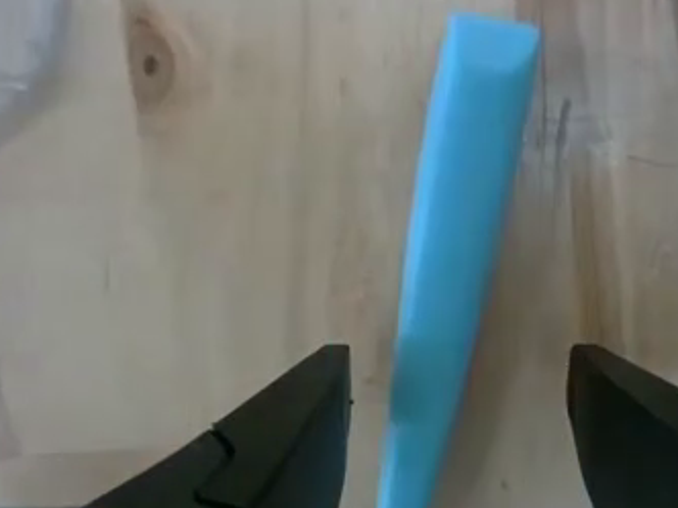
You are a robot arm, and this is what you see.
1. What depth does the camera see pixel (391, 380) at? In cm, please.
Approximately 11 cm.
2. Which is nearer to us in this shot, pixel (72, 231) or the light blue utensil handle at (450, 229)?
Closer: the light blue utensil handle at (450, 229)
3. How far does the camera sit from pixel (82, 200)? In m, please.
Close to 0.12 m.
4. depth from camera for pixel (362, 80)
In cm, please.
Approximately 11 cm.
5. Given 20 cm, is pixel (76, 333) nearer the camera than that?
Yes
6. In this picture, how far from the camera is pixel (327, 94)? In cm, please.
Approximately 11 cm.
